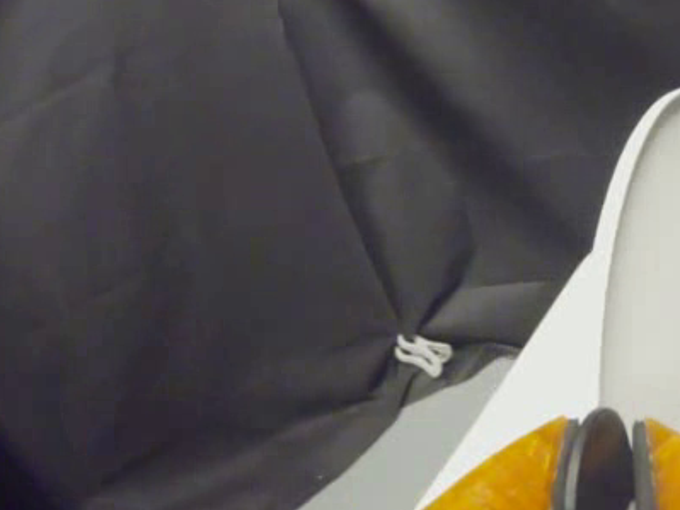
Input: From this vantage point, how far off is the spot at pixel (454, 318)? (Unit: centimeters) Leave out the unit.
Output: 123.2
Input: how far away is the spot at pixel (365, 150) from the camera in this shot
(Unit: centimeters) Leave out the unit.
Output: 115.9
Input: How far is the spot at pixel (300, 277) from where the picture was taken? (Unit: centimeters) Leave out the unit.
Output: 123.7
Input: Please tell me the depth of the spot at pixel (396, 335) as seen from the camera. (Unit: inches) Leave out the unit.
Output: 51.9
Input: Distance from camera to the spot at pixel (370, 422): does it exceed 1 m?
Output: Yep
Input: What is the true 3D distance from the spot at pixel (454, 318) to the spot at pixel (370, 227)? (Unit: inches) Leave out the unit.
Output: 11.7
